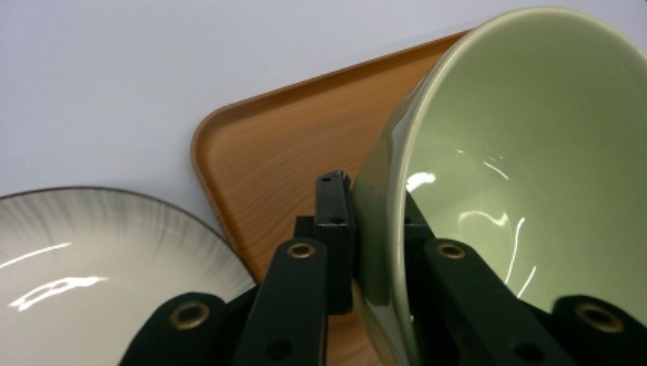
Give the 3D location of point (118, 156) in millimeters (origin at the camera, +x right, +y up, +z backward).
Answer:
(-120, 16, -192)

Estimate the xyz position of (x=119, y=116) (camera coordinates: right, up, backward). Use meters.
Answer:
(-0.124, 0.041, -0.201)

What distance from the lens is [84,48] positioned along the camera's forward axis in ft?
0.691

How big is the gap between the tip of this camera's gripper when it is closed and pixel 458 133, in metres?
0.048

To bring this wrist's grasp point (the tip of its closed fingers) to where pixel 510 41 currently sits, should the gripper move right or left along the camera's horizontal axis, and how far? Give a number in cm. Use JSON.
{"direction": "right", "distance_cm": 4.0}

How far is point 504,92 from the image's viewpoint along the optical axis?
10.3 cm

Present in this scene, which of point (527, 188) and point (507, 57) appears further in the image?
point (527, 188)

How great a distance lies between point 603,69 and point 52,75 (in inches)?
10.49

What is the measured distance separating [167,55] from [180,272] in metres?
0.146

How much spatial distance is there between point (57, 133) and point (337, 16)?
218mm

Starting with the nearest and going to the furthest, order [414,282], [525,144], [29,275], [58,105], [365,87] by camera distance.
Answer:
[414,282] → [525,144] → [29,275] → [58,105] → [365,87]

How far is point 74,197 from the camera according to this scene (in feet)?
0.513

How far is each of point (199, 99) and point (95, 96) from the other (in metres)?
0.060

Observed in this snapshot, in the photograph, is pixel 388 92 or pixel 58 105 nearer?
pixel 58 105

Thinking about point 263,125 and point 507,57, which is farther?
point 263,125

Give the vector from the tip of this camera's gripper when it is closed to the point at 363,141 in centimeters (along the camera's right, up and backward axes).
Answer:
(1.9, 3.8, -12.3)

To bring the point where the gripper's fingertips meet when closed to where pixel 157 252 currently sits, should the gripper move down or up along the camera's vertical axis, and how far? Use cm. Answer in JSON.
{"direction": "down", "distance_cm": 2.8}

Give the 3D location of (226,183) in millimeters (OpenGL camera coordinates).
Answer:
(-59, 0, -200)

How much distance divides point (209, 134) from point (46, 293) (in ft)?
0.375

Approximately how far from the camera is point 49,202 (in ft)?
0.505

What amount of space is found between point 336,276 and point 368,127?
17.8 cm

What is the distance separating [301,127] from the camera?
228 mm

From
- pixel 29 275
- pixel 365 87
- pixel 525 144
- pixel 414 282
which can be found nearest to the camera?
pixel 414 282

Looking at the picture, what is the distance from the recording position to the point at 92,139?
19.2cm

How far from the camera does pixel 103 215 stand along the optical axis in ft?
0.537

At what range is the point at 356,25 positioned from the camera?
27.9 centimetres

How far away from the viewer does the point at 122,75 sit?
0.210 metres
